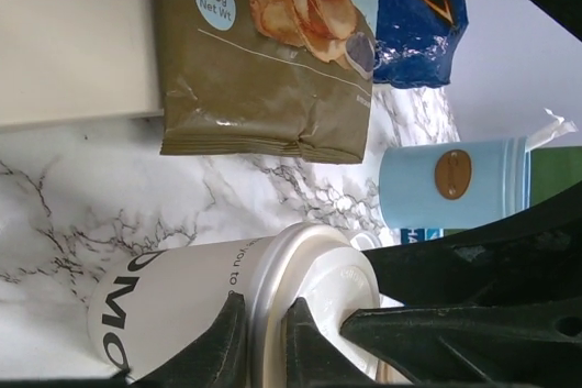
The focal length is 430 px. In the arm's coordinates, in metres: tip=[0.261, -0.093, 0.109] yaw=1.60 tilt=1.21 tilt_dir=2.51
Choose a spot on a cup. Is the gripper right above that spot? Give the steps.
Cup: pixel (155, 302)
Where the gripper would land: (161, 295)
Gap right in the picture ≈ -0.004 m
Gap up in the picture ≈ -0.003 m
Picture right, in the arm's axes = (cos(yaw), sin(yaw)) = (cos(1.60), sin(1.60)) = (-0.029, 1.000)
Picture up, in the arm's axes = (-sin(yaw), cos(yaw)) = (-1.000, -0.029)
Move = gap right × picture right + gap up × picture up = -0.004 × (-0.029, 1.000) + (-0.003) × (-1.000, -0.029) = (0.003, -0.004) m
Goal = tip + move = (0.261, -0.093) + (0.003, -0.004) = (0.264, -0.097) m
Distance to move = √(0.003² + (-0.004)²) = 0.005 m
Lined up (within 0.02 m)? 0.005 < 0.02, so yes
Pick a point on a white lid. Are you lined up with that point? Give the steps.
White lid: pixel (311, 263)
Where the gripper would land: (161, 295)
Gap right in the picture ≈ 0.009 m
Gap up in the picture ≈ 0.015 m
Picture right, in the arm's axes = (cos(yaw), sin(yaw)) = (cos(1.60), sin(1.60)) = (-0.029, 1.000)
Picture up, in the arm's axes = (-sin(yaw), cos(yaw)) = (-1.000, -0.029)
Move = gap right × picture right + gap up × picture up = 0.009 × (-0.029, 1.000) + 0.015 × (-1.000, -0.029) = (-0.015, 0.009) m
Goal = tip + move = (0.261, -0.093) + (-0.015, 0.009) = (0.246, -0.084) m
Distance to move = √((-0.015)² + 0.009²) = 0.017 m
Lined up (within 0.02 m)? 0.017 < 0.02, so yes
